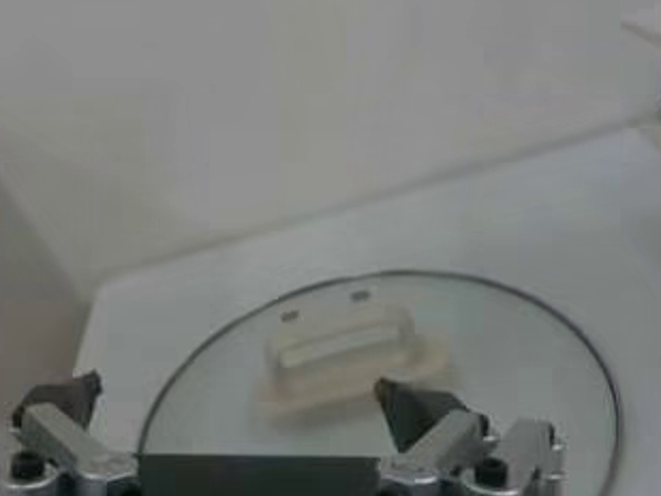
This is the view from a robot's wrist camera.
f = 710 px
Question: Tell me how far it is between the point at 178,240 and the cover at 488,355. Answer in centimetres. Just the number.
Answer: 31.7

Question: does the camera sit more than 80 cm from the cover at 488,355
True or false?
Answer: False

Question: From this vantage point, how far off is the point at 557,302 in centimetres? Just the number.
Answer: 48.1

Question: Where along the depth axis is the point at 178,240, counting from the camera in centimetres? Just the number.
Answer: 64.9

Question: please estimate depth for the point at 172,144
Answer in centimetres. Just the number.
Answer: 60.5

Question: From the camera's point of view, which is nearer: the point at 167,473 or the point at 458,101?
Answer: point at 167,473

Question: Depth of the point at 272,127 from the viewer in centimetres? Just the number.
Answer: 61.3

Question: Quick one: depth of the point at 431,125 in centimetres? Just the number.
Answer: 63.7

